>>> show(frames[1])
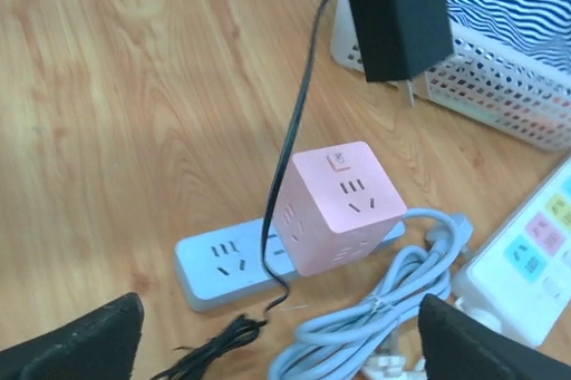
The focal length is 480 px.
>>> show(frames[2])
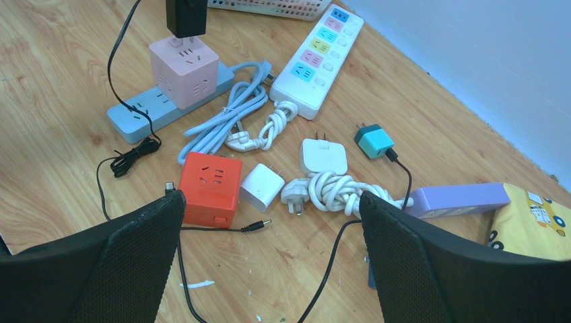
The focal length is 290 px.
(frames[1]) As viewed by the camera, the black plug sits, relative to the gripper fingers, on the right.
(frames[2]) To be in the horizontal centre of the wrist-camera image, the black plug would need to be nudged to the right.
